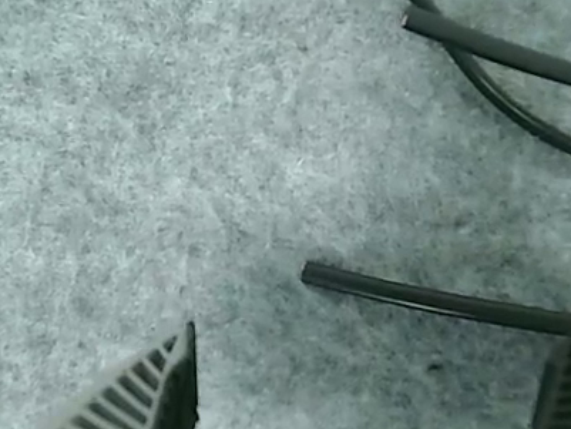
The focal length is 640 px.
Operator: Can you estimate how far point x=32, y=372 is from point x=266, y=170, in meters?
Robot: 0.078 metres
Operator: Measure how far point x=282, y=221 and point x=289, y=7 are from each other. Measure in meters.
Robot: 0.057 metres
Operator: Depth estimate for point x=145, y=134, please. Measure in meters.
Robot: 0.168 metres
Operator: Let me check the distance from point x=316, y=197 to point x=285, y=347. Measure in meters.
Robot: 0.039 metres
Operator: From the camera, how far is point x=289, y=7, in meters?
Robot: 0.173 metres
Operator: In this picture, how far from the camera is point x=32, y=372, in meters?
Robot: 0.159 metres
